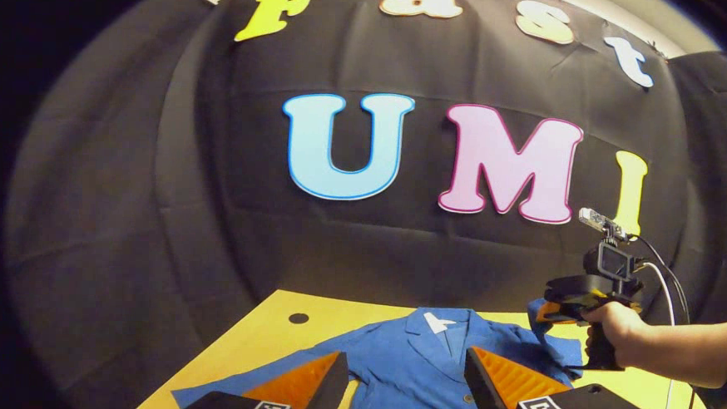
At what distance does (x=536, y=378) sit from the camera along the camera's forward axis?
0.243 ft

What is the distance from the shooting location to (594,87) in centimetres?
44.9

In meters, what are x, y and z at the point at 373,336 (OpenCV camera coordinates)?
(0.013, 0.325, 0.516)

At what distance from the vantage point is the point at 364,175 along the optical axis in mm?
605

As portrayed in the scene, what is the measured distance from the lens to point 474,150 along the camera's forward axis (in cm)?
55.0

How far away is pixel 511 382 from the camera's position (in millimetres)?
77

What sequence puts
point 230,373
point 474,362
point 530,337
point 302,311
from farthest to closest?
point 302,311 > point 530,337 > point 230,373 > point 474,362

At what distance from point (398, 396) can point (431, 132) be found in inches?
23.46

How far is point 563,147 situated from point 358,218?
0.544m

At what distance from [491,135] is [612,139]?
0.374 metres

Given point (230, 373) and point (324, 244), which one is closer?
point (230, 373)

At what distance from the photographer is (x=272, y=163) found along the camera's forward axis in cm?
64.8

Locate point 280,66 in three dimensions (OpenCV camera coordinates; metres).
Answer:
(-0.235, -0.428, 0.608)

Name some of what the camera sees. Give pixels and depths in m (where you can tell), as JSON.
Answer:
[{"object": "yellow table", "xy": [260, 342], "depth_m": 0.463}, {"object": "lifted sleeve cuff", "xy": [539, 307]}, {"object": "forearm", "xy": [692, 347]}]

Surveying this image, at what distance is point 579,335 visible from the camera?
0.435 meters

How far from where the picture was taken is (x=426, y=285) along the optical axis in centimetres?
62.8

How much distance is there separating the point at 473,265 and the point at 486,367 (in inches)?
21.42

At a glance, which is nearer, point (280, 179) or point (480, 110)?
point (480, 110)
